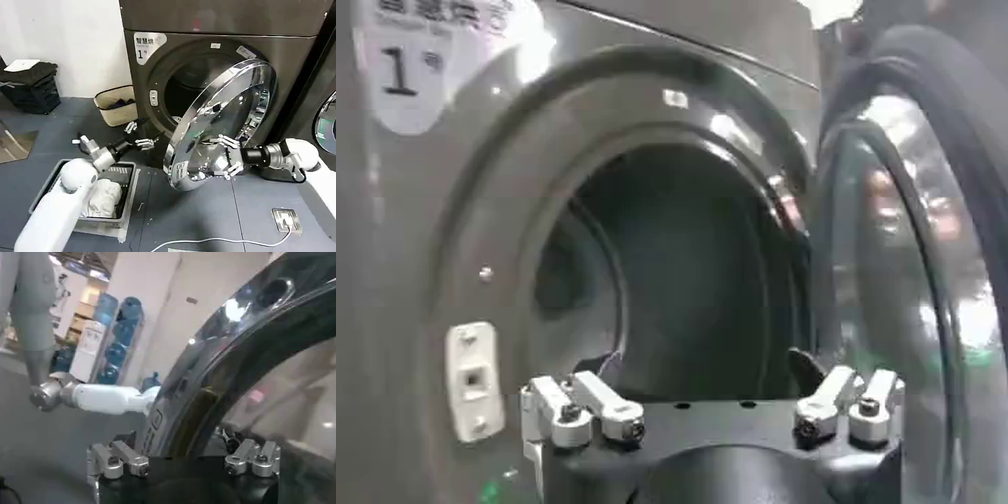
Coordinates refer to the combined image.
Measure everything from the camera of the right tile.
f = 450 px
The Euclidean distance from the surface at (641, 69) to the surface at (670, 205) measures 5.7 inches.
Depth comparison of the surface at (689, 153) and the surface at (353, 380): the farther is the surface at (689, 153).
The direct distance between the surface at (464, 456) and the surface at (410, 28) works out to 12.1 inches.
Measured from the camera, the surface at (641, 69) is 18.0 inches away.
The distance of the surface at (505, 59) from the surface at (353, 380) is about 10.1 inches.
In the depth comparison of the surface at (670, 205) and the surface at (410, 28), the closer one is the surface at (410, 28).
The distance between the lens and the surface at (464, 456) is 13.0 inches.
